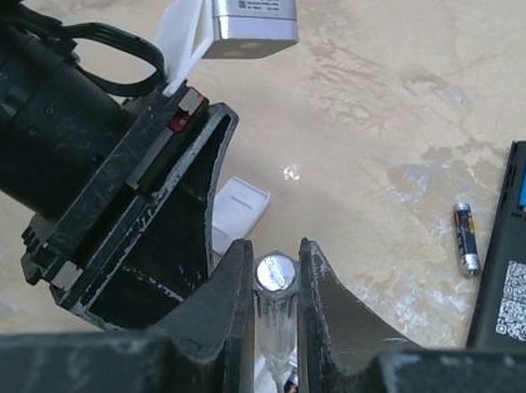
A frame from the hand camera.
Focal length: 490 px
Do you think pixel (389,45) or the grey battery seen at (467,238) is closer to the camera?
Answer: grey battery seen at (467,238)
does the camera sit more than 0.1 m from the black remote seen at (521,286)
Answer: Yes.
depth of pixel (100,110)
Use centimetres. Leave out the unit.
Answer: 18.9
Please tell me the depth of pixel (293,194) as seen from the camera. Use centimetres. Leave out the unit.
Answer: 31.0
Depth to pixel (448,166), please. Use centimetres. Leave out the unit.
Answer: 30.4
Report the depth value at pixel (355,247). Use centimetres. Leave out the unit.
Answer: 28.4
